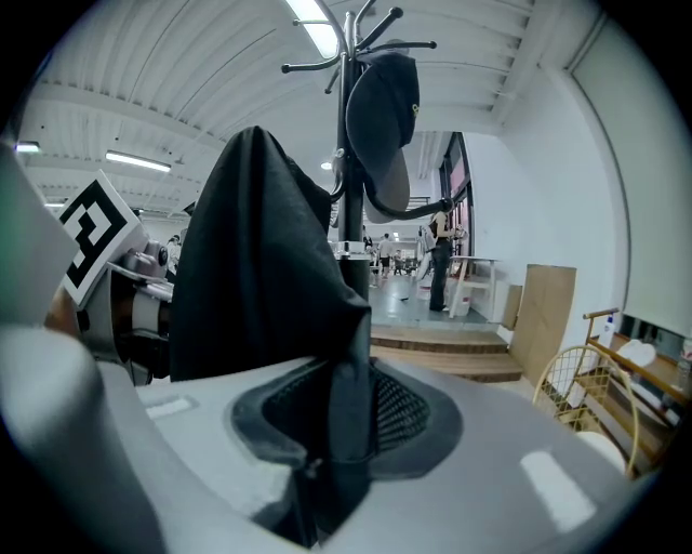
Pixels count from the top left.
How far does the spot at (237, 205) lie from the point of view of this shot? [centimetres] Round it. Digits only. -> 10
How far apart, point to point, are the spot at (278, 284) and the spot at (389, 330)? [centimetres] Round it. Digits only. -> 182
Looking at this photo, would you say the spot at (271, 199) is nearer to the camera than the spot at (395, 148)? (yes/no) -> Yes.
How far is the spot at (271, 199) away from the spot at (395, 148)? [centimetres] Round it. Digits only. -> 15
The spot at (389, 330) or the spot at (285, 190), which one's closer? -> spot at (285, 190)
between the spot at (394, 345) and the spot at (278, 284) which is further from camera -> spot at (394, 345)
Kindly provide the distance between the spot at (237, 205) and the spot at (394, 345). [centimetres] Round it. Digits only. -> 174
